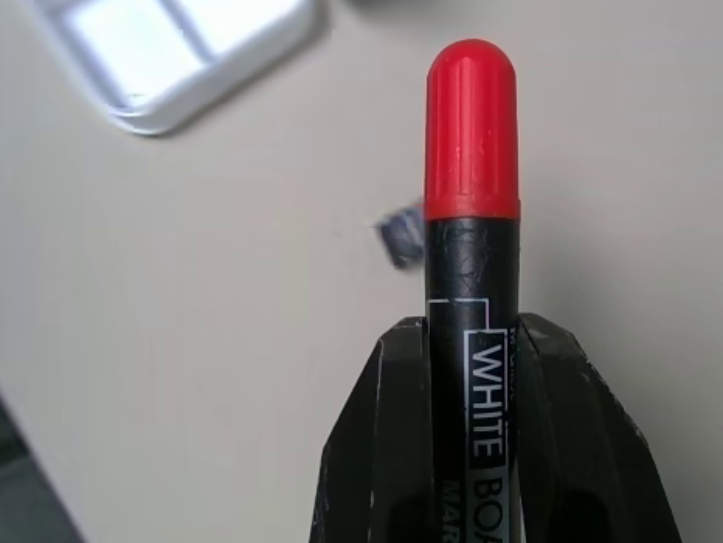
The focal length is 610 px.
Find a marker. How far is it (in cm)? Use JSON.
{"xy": [473, 132], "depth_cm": 10.9}
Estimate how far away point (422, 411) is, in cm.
9.0
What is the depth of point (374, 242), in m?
0.219
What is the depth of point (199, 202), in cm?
21.8
